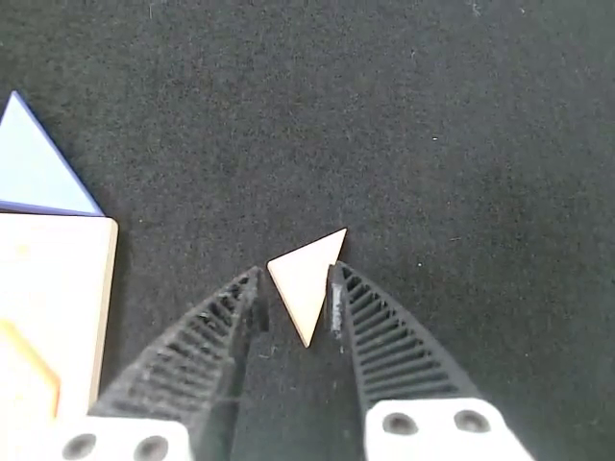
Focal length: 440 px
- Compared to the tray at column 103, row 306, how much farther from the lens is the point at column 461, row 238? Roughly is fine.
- 3 centimetres.
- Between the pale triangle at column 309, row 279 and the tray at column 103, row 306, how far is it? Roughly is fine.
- The distance is about 7 centimetres.
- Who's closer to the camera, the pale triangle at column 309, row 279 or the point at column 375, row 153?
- The nearer one is the pale triangle at column 309, row 279.
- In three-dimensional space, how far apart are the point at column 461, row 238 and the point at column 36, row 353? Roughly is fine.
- Roughly 17 centimetres in a straight line.
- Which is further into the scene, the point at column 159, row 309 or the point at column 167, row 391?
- The point at column 159, row 309, it's more distant.
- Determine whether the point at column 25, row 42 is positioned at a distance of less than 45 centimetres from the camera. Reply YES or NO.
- YES.
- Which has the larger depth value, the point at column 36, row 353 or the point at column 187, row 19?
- The point at column 187, row 19.
